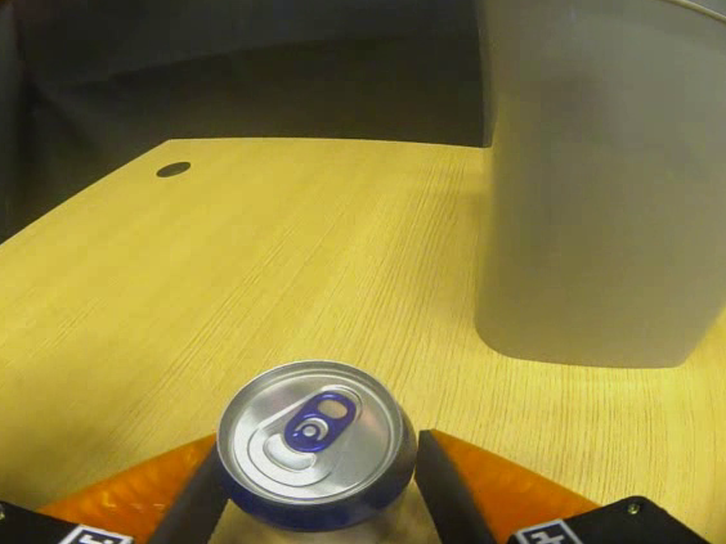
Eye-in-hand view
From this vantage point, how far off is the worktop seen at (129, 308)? 31.0 centimetres.
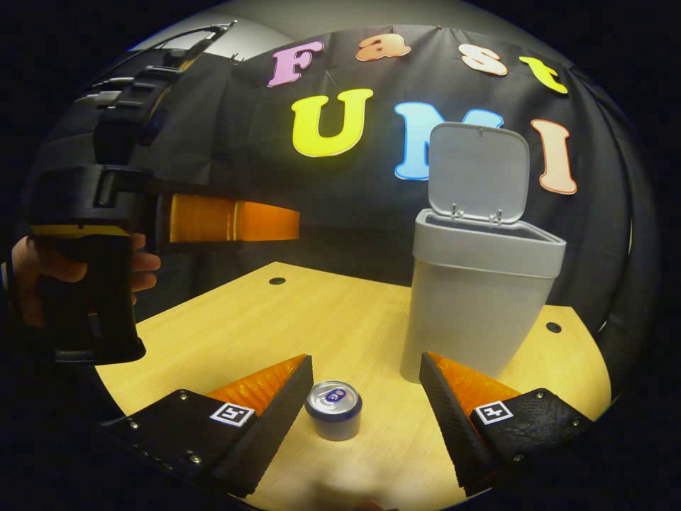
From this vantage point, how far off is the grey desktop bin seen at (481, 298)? 22.8 centimetres.
